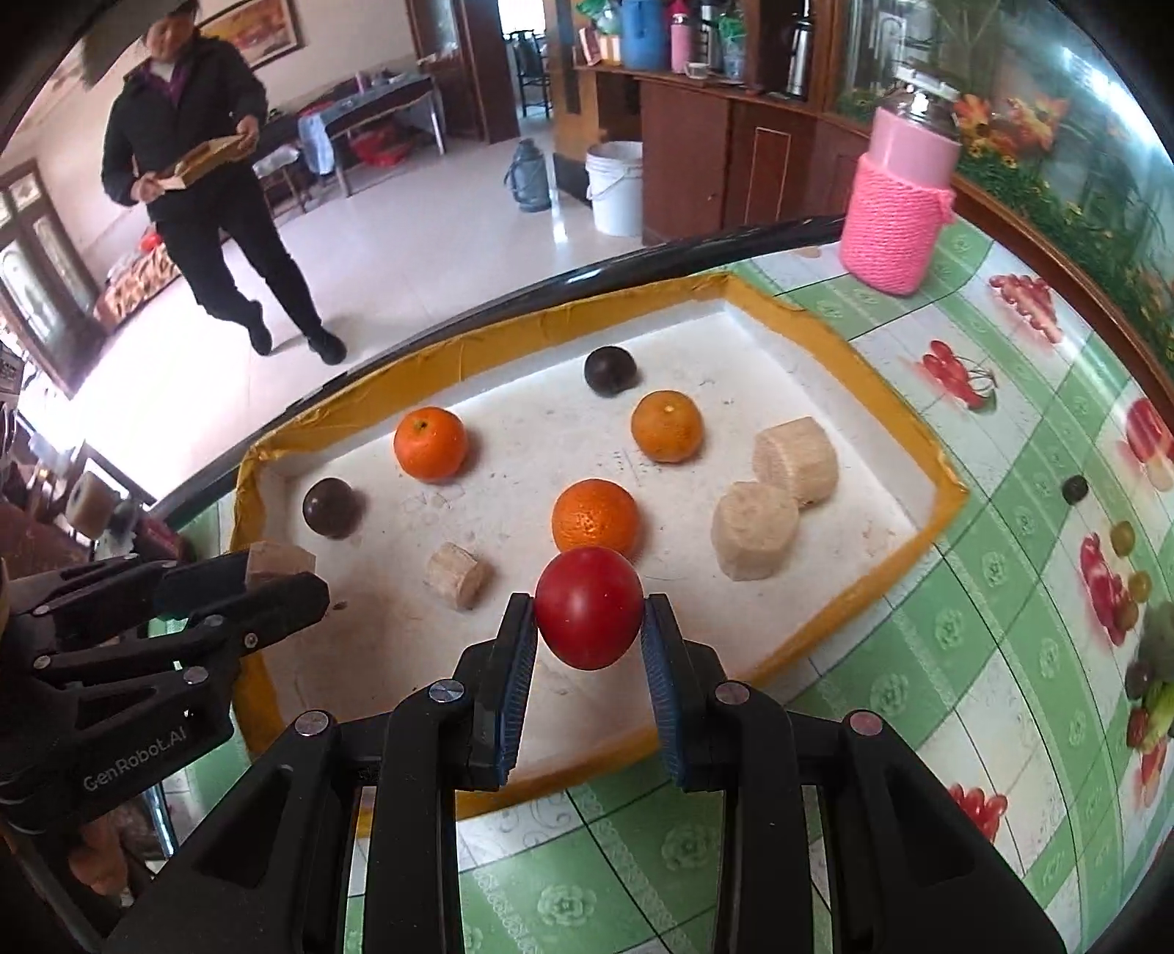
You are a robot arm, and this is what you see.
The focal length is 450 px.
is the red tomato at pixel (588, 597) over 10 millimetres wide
yes
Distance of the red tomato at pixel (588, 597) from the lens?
0.105 metres, roughly.
